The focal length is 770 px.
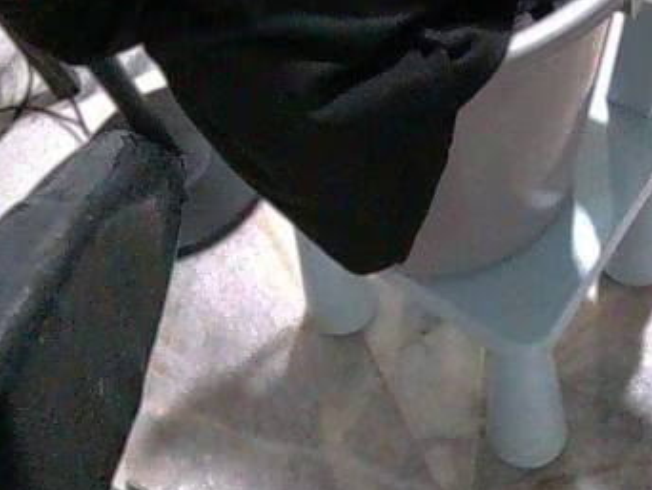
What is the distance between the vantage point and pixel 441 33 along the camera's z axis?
370 mm

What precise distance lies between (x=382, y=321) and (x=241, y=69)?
0.603m

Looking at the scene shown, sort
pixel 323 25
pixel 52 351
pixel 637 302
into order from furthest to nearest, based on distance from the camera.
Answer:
pixel 637 302 > pixel 323 25 > pixel 52 351

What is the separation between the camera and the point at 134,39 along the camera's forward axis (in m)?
0.403

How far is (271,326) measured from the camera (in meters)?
0.984

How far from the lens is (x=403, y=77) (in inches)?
14.56

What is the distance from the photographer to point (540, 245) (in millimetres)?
660

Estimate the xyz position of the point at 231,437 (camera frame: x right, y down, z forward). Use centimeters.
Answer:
(-10.7, 21.9, 93.0)

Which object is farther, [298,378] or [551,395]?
[298,378]

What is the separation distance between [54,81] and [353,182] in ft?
3.163

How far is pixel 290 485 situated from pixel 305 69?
2.048 feet

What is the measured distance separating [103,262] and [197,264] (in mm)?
985

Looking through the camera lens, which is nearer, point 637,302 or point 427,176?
point 427,176

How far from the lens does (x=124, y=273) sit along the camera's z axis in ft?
0.276

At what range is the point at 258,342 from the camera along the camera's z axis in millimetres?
978

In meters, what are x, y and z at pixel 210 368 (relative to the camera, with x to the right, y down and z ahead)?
(-0.139, 0.149, 0.977)

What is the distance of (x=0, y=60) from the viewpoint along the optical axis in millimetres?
1352
